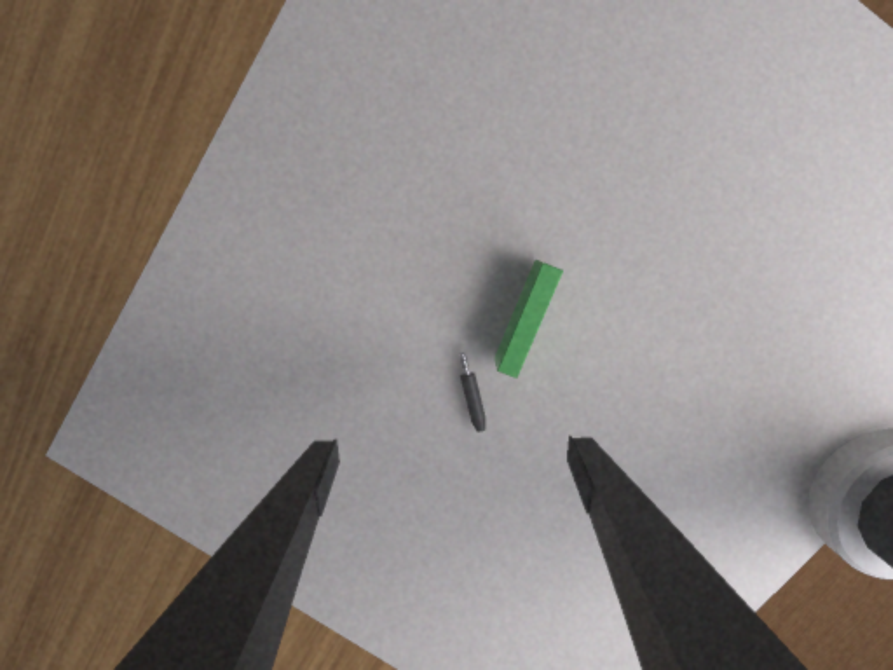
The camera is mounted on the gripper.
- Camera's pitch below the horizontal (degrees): 78°
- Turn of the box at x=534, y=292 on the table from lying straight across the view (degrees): 69°
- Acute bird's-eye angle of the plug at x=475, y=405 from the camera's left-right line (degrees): 76°
